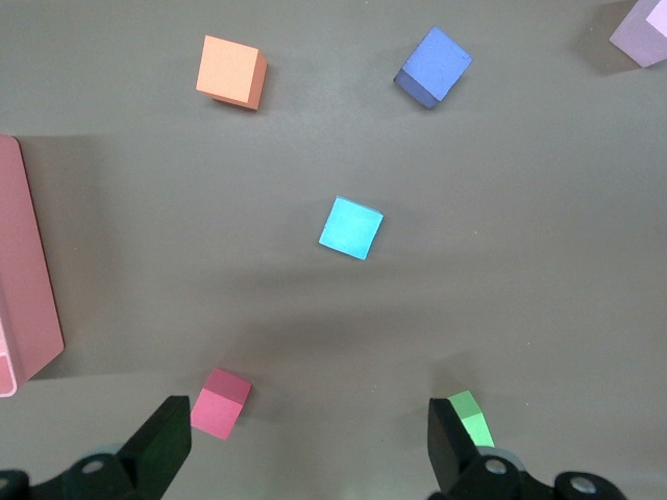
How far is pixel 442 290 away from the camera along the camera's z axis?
0.568 metres

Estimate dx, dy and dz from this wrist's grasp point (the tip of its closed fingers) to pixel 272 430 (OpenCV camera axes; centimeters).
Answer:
(-8.7, 20.5, 44.4)

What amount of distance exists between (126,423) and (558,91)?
2.513ft

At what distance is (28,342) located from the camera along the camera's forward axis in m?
0.505

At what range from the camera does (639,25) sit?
466 millimetres

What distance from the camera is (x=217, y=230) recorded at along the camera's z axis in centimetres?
54.7

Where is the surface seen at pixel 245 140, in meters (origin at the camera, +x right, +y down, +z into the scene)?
(-0.119, -0.149, 0.524)

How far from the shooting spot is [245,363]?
58.6cm

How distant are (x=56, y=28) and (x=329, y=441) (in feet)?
2.184

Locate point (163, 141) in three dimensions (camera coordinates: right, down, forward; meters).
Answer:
(-0.226, -0.147, 0.522)

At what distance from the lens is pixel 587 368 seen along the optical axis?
0.595m

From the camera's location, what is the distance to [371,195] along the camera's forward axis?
540 mm

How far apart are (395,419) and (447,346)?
0.453ft

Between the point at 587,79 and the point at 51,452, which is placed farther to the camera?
the point at 51,452

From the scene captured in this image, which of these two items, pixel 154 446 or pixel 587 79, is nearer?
pixel 154 446

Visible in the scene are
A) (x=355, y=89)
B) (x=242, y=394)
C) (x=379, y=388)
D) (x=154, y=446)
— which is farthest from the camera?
(x=379, y=388)

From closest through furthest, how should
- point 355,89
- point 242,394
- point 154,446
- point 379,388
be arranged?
point 154,446 < point 355,89 < point 242,394 < point 379,388

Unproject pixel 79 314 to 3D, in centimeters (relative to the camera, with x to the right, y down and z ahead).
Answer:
(-36.4, 8.4, 56.8)

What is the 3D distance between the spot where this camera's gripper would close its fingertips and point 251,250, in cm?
40.9

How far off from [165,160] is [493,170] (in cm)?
43.4

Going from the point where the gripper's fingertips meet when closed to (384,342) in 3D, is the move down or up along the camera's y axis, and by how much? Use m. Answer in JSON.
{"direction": "down", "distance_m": 0.064}

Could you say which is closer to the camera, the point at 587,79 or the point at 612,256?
the point at 587,79

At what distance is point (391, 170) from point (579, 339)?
372mm

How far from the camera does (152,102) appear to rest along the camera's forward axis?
51.3 cm

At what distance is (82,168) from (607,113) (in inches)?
27.22

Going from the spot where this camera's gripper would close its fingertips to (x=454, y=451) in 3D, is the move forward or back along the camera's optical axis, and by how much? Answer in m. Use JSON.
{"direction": "back", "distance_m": 0.049}

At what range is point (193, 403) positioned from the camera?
0.597 metres
